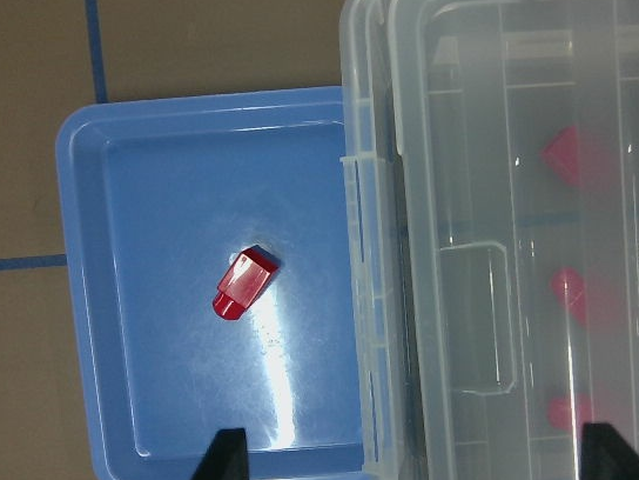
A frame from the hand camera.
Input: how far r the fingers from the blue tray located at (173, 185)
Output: Roughly 37.1 cm.
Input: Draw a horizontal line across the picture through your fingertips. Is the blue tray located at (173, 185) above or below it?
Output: Above.
